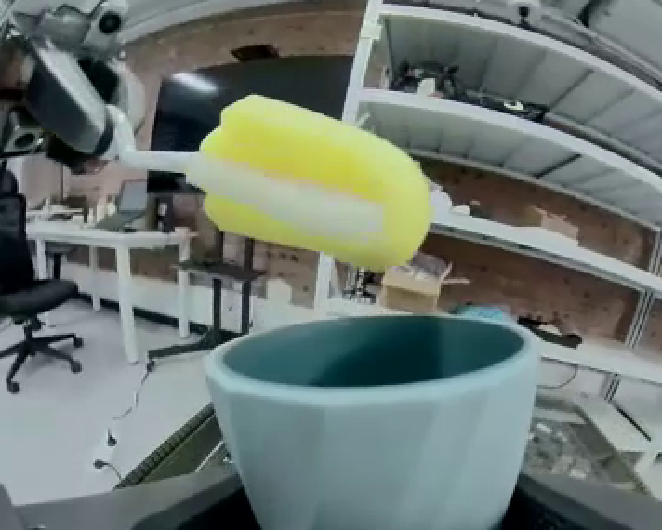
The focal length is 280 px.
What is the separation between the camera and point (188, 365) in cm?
157.2

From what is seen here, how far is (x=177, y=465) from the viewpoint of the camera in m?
0.23

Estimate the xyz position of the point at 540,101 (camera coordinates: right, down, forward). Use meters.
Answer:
(1.090, -0.977, 1.241)

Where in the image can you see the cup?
(380, 465)

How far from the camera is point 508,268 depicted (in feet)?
4.91

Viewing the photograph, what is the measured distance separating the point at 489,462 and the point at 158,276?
8.469 ft

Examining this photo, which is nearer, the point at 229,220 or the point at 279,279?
the point at 229,220

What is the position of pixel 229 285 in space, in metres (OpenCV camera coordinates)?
(-0.719, 0.129, 1.997)

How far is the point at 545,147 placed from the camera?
37.92 inches

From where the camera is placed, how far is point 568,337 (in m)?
0.93

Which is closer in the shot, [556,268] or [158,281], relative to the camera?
[556,268]

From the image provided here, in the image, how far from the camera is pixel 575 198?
4.361 ft

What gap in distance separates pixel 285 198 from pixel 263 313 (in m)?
1.98

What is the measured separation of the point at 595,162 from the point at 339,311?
1.27m

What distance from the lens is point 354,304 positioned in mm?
1128

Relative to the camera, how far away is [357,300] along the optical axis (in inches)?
45.80

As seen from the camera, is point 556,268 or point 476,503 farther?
point 556,268

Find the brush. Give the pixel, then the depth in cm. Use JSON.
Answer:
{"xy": [313, 186], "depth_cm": 7.9}

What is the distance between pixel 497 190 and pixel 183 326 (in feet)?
7.59
